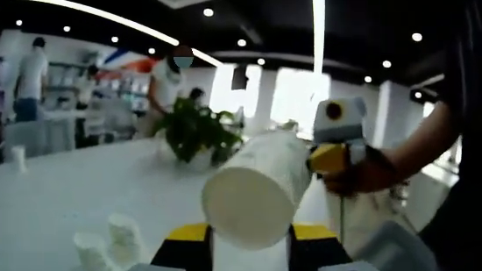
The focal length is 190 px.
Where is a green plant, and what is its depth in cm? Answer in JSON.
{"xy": [195, 129], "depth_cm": 68.2}
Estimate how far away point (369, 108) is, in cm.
438.8
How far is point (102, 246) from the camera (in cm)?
19.1
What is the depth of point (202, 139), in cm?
72.2
